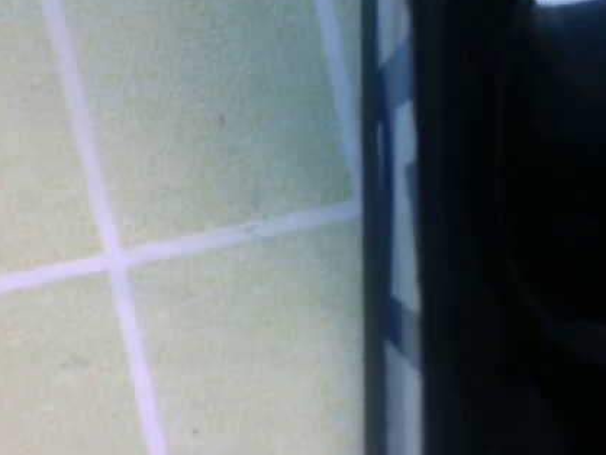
Input: What's the depth to point column 2, row 186 in centimetres?
Output: 14.0
Input: Can you tell how far point column 379, row 222 is from the camera in centimetres?
Output: 13.7
Input: How far is point column 377, row 34 from me, looking through this camera in centimetres?
Output: 13.5
Input: distance from camera to point column 326, row 76 in centimetres?
Output: 14.1
Input: Is the camera more than 30cm away from point column 341, row 383?
Output: Nope.
